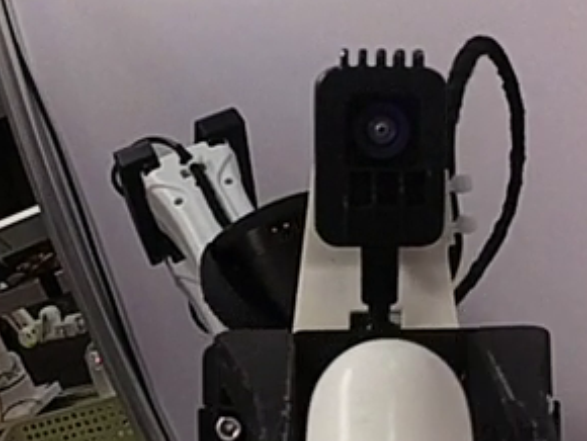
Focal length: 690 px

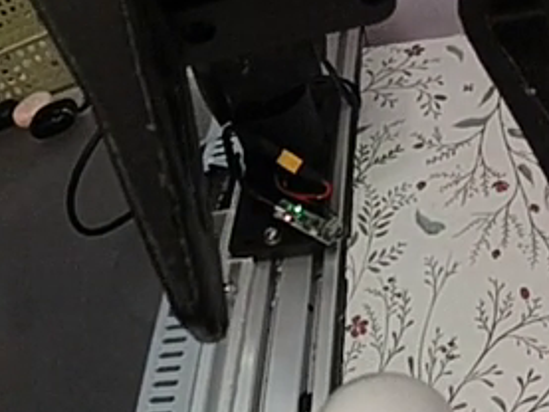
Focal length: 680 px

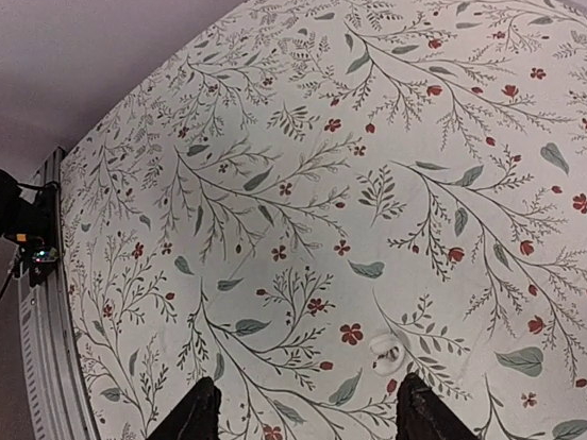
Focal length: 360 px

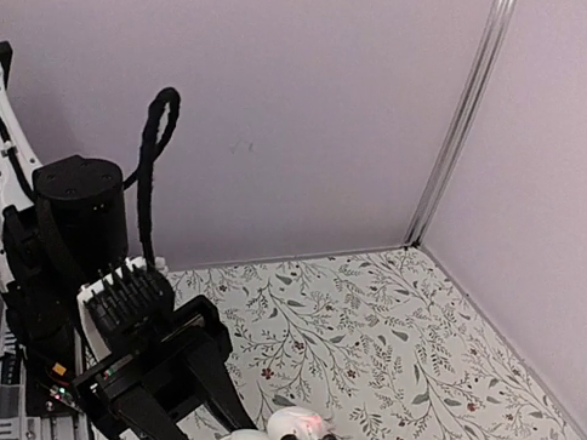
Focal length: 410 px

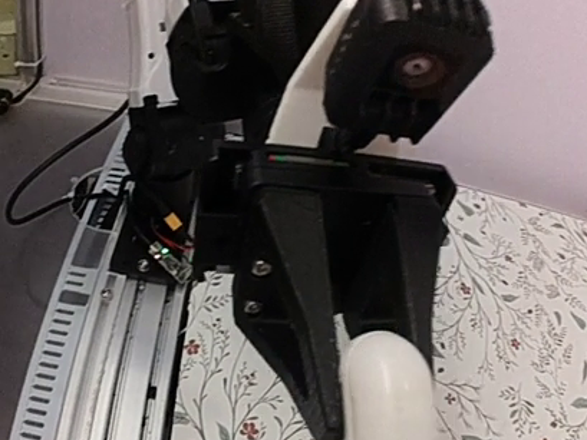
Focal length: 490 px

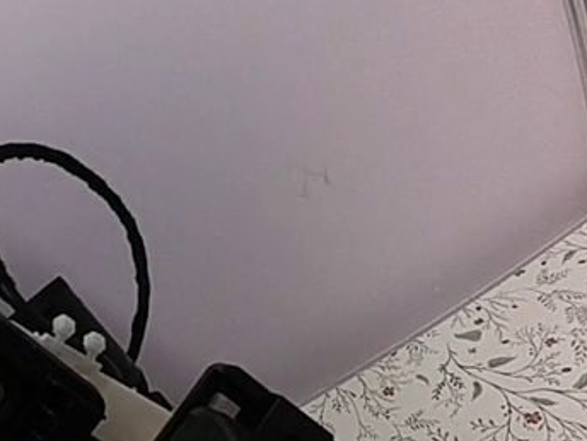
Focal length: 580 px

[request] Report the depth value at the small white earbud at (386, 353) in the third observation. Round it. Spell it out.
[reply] twenty-three centimetres
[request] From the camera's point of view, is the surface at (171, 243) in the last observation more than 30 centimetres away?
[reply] yes
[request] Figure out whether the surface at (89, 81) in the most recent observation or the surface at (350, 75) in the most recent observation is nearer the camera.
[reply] the surface at (89, 81) in the most recent observation
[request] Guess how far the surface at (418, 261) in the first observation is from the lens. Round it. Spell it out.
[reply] twenty centimetres
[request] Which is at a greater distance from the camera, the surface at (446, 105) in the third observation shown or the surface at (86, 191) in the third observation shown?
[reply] the surface at (86, 191) in the third observation shown
